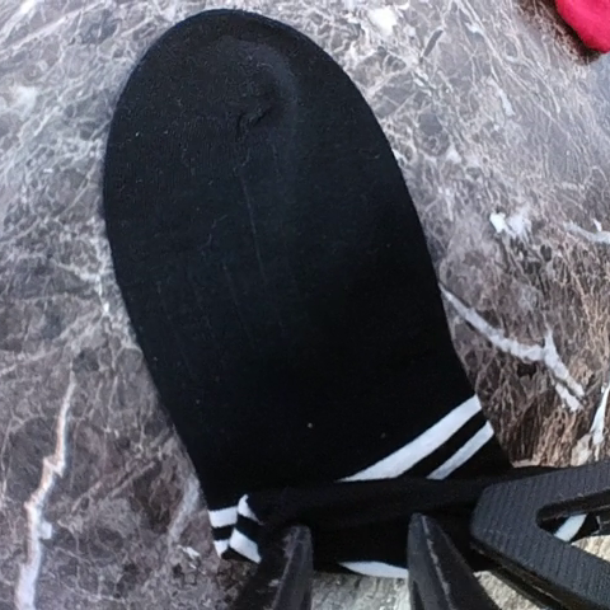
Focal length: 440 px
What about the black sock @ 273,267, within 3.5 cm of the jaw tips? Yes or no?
no
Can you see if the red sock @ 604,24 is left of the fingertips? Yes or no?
no
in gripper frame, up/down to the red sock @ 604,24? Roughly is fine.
up by 15 cm
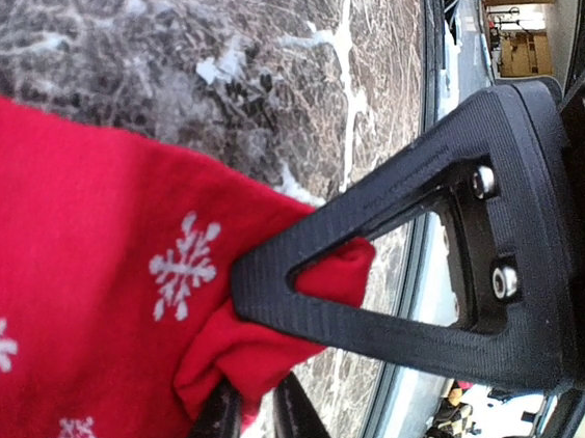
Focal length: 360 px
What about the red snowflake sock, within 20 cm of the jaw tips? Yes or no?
yes
